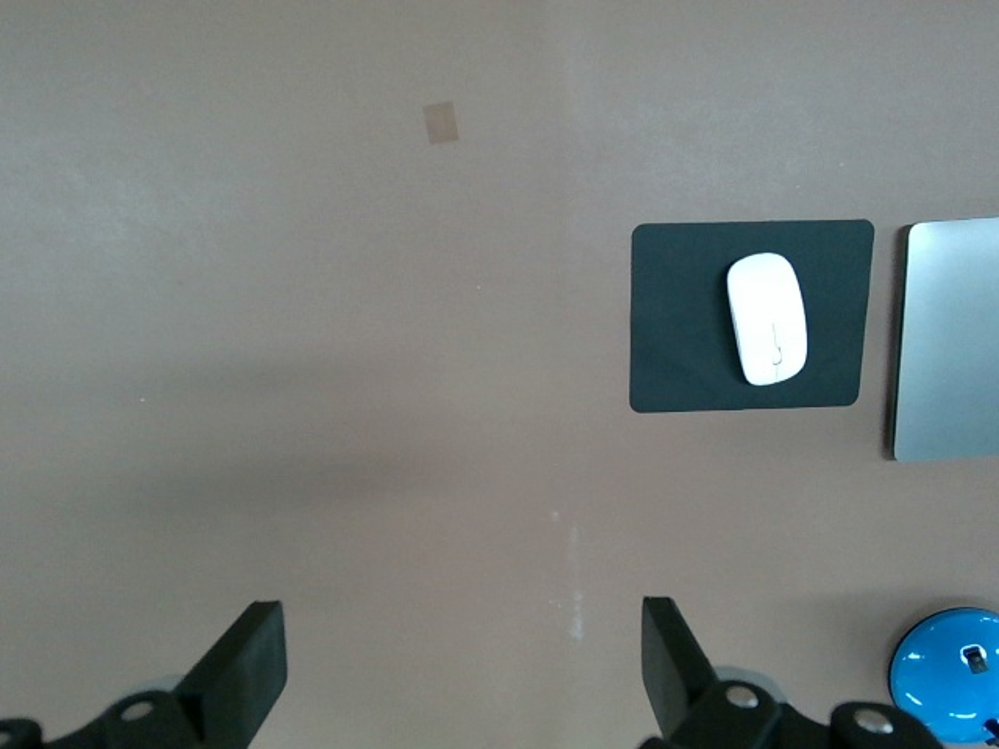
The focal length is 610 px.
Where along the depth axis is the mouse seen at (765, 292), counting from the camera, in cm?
Depth: 50.7 cm.
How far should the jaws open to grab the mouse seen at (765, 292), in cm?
6.2 cm or so.
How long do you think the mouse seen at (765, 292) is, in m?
Looks like 0.112 m.
